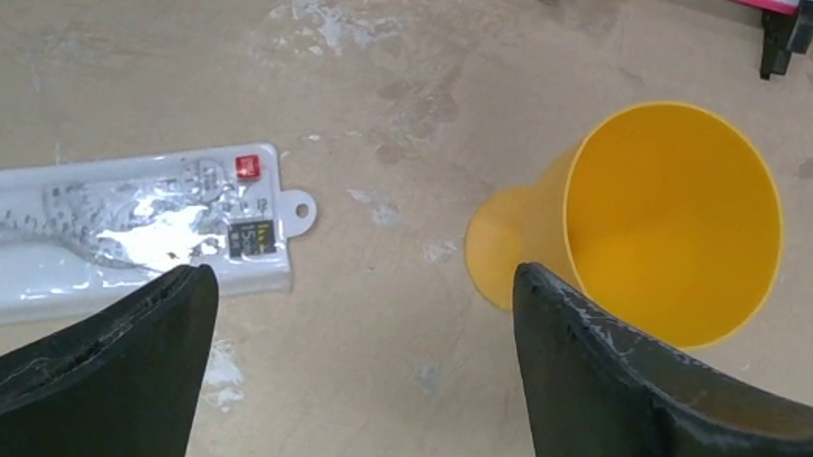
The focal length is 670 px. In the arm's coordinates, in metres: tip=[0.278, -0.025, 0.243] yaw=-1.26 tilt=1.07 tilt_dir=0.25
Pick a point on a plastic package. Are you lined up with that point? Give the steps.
Plastic package: at (67, 230)
Where the gripper would land if lowered vertically: (333, 306)
Offset right in the image ≈ -0.144 m
Offset up in the image ≈ 0.039 m
Image right, in the arm's axes = (cos(yaw), sin(yaw)) = (cos(-1.26), sin(-1.26)) = (0.306, -0.952)
Image up, in the arm's axes = (-sin(yaw), cos(yaw)) = (0.952, 0.306)
Move = offset right × image right + offset up × image up = -0.144 × (0.306, -0.952) + 0.039 × (0.952, 0.306) = (-0.007, 0.149) m
Goal = tip + move = (0.278, -0.025) + (-0.007, 0.149) = (0.271, 0.124) m
Length of the move = √((-0.007)² + 0.149²) = 0.149 m
Lined up (within 0.02 m)? 0.149 ≥ 0.02, so no
